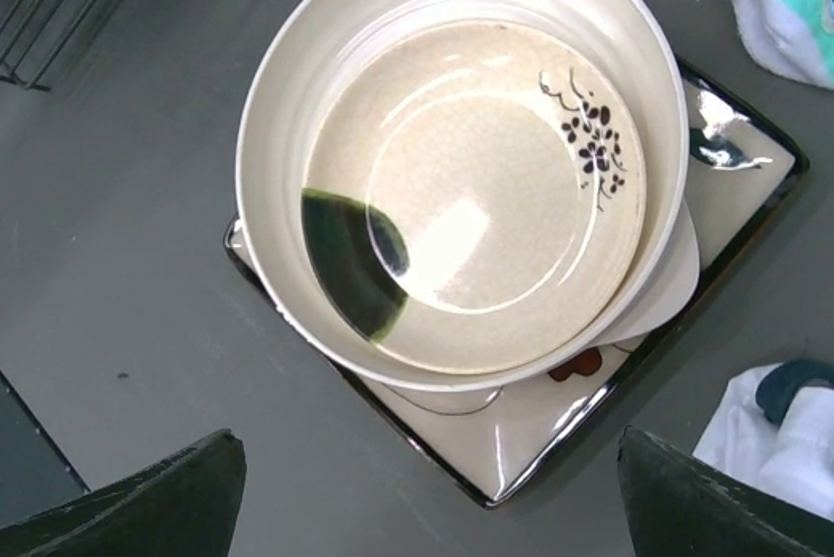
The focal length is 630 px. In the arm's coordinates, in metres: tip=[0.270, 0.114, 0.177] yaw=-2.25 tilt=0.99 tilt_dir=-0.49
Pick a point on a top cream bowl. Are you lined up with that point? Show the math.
Top cream bowl: pixel (361, 10)
Spot straight below the gripper: (522, 432)
Offset right in the image ≈ -0.065 m
Offset up in the image ≈ 0.190 m
Image right, in the arm's axes = (cos(yaw), sin(yaw)) = (cos(-2.25), sin(-2.25)) = (-0.628, -0.778)
Image up, in the arm's axes = (-sin(yaw), cos(yaw)) = (0.778, -0.628)
Move = offset right × image right + offset up × image up = -0.065 × (-0.628, -0.778) + 0.190 × (0.778, -0.628) = (0.189, -0.069) m
Target = tip + move = (0.270, 0.114) + (0.189, -0.069) = (0.459, 0.045) m
Distance to move = √(0.189² + (-0.069)²) = 0.201 m
Lined up (within 0.02 m)? 0.201 ≥ 0.02, so no
